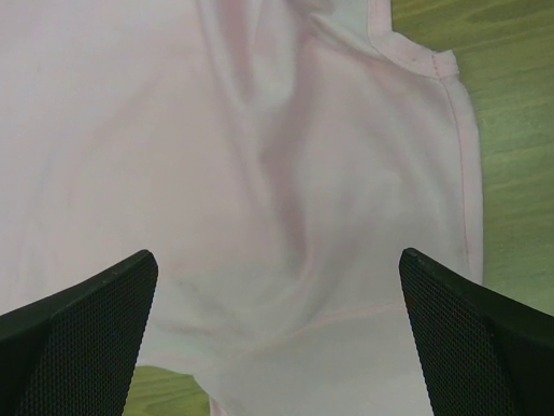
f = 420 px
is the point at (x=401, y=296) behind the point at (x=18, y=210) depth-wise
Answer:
no
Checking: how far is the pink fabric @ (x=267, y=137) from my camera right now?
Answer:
around 26.7 centimetres
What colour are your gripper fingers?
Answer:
They are black.
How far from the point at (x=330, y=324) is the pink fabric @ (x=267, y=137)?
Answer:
around 12.3 centimetres
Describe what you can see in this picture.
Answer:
A rumpled, pale pink piece of fabric with stitched edges lies on a wood-grained surface, with my two dark, textured gripper fingers reaching in from the lower corners.
